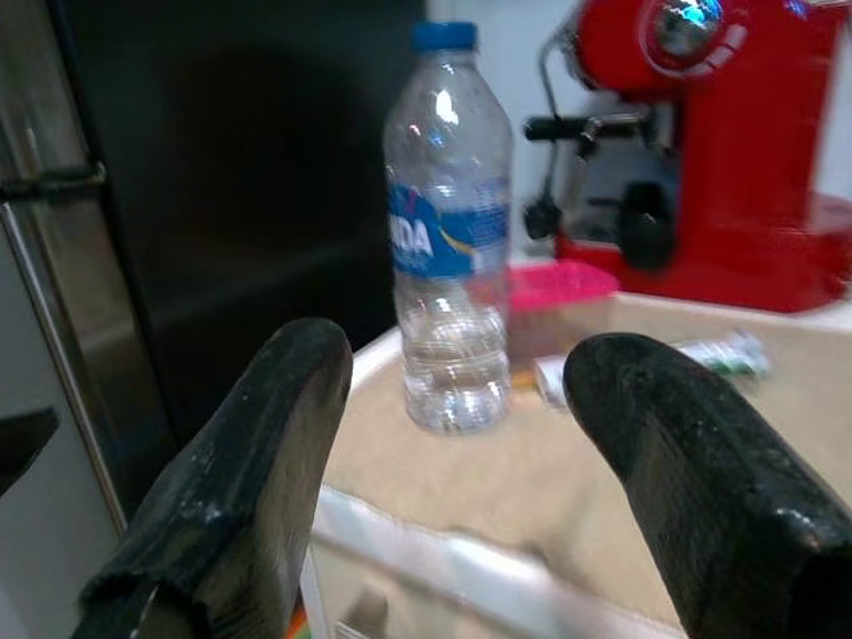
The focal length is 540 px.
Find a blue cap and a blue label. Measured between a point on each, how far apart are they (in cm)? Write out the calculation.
Blue cap: pixel (433, 36), depth ≈ 23.2 cm
Blue label: pixel (450, 242), depth ≈ 24.7 cm
Gap across the image ≈ 8.8 cm
Depth gap = 24.7 - 23.2 = 1.5 cm
Distance = √(gap across the image² + depth gap²) = √(8.8² + 1.5²) = 8.9 cm
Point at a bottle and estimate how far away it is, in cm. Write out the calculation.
Location: (447, 132)
Opposite edges: (390, 228), (506, 228)
Apparent size = 506 - 390 = 116 px
True size ≈ 5.5 cm
Depth = focal length × true size / apparent size = 540 × 5.5 / 116 = 25.6 cm
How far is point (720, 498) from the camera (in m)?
0.061
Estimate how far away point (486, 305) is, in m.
0.265
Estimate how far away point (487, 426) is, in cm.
30.8
